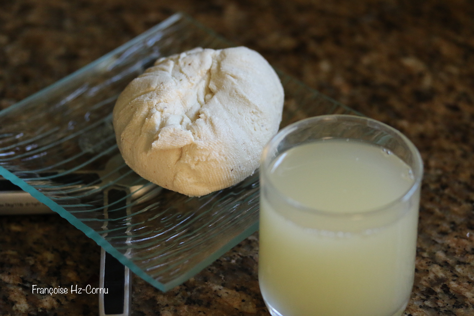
**Question:** Give the depth of the surface at (78, 152) relative to the camera.
**Answer:** 46.8 centimetres.

**Question:** Estimate, in the real 3D scene, the distance from the glass rim @ (326, 213) to the round white curd ball @ (198, 119).
**Answer:** 12.0 centimetres.

**Question:** What depth would a depth sensor at the camera report for the round white curd ball?
**Answer:** 40.5 centimetres.

**Question:** What is the depth value of the glass rim?
**Answer:** 31.0 centimetres.

**Question:** How far into the scene is the surface at (266, 82), counting from the camera?
**Answer:** 44.1 centimetres.

